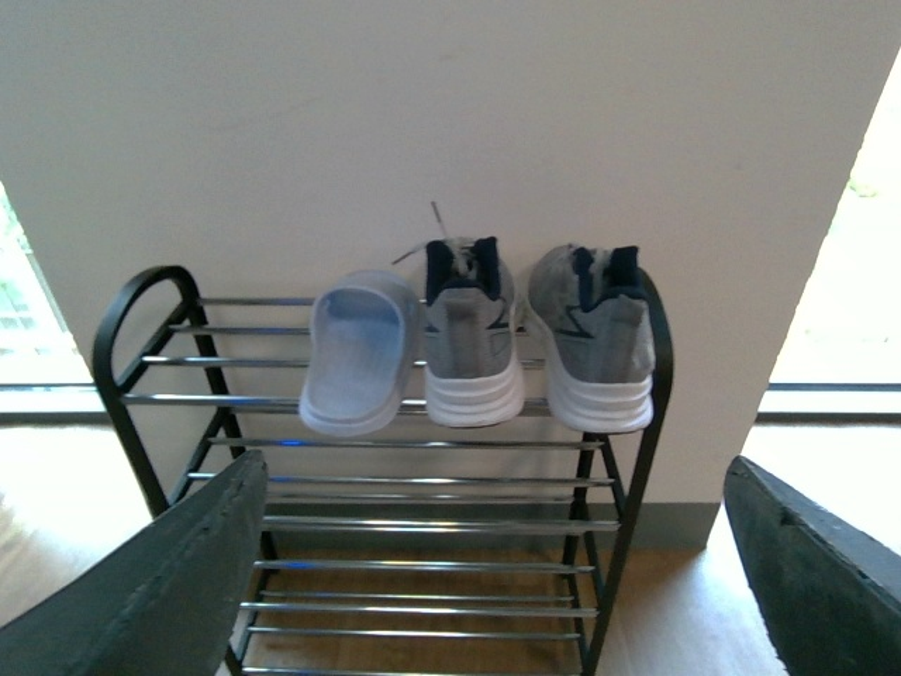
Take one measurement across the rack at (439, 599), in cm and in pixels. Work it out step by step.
Real span ≈ 47.0 cm
Edges: (133, 469), (648, 475)
Apparent span = √((648 - 133)² + (475 - 469)²) = 515 px
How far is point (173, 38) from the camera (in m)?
0.480
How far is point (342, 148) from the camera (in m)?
0.531
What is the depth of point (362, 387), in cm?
44.3
